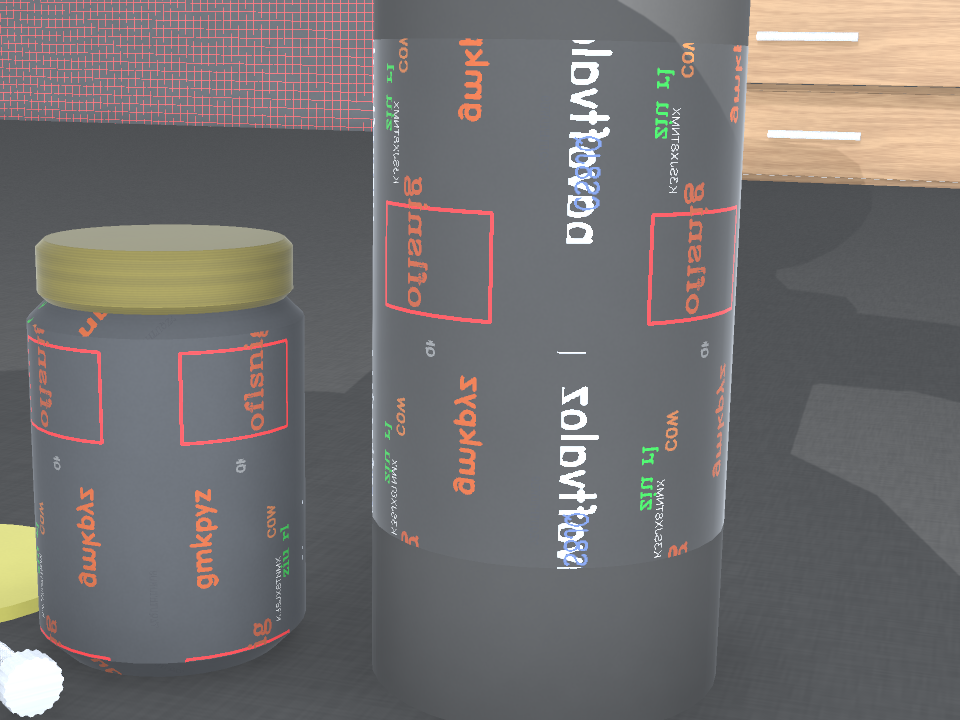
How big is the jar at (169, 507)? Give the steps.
Physical size ≈ 11.5 cm
Opposite edges: (162, 225), (174, 675)
Apparent size = √((174 − 162)² + (675 − 225)²) = 450 px
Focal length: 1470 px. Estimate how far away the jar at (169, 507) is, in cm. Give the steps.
Distance from the camera = focal length × physical size / apparent size = 1470 × 11.5 / 450 = 37.6 cm
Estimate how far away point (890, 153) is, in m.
2.030
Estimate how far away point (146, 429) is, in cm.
34.5
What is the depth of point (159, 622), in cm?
35.4
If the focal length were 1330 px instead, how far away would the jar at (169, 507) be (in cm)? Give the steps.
Distance from the camera = focal length × physical size / apparent size = 1330 × 11.5 / 450 = 34.0 cm
